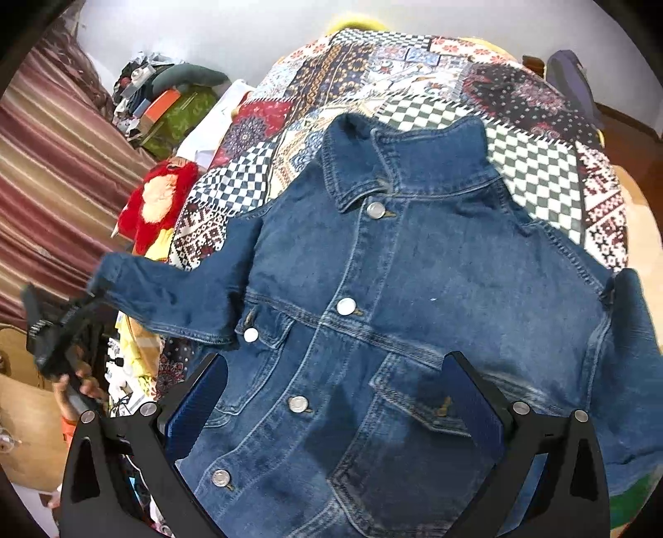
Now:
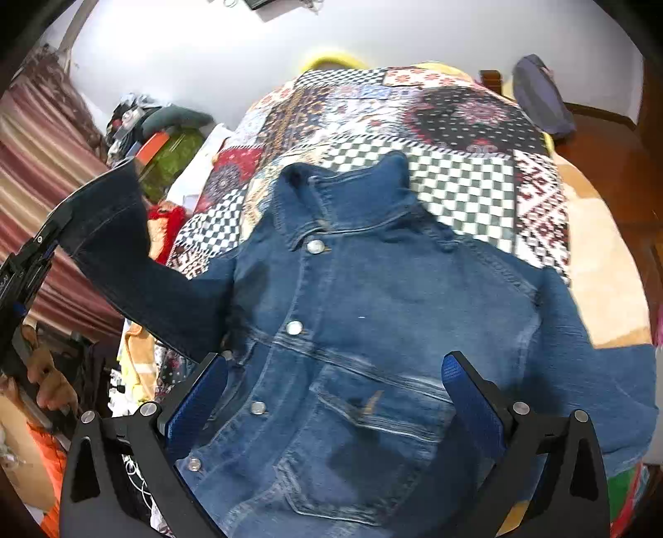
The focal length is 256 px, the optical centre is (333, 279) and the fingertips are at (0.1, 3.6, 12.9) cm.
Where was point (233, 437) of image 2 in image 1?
[268, 441]
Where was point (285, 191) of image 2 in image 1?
[338, 143]
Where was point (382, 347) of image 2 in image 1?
[456, 336]
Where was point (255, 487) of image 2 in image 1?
[306, 507]
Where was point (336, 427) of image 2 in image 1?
[404, 431]
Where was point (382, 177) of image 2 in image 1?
[459, 140]
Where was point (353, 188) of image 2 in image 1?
[423, 148]
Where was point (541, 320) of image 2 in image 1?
[611, 321]
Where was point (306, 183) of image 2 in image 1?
[364, 137]
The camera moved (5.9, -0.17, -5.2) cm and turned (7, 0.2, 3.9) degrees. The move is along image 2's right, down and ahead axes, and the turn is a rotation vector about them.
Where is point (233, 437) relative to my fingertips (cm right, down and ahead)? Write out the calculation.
In image 1: (268, 441)
Lens distortion: too large to triangulate
Estimated depth ≈ 21.7 cm
Right of the camera ≈ -10.6 cm
Down from the camera ≈ 16.7 cm
Offset = (right, down, depth) - fingertips = (-10.6, 16.7, 21.7) - (0.1, 3.6, 12.9) = (-10.7, 13.1, 8.8) cm
Between the fingers? no
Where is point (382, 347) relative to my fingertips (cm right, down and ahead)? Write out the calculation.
In image 1: (456, 336)
Lens distortion: too large to triangulate
Estimated depth ≈ 23.7 cm
Right of the camera ≈ 4.7 cm
Down from the camera ≈ 6.5 cm
Offset = (right, down, depth) - fingertips = (4.7, 6.5, 23.7) - (0.1, 3.6, 12.9) = (4.6, 2.9, 10.8) cm
Between the fingers? no
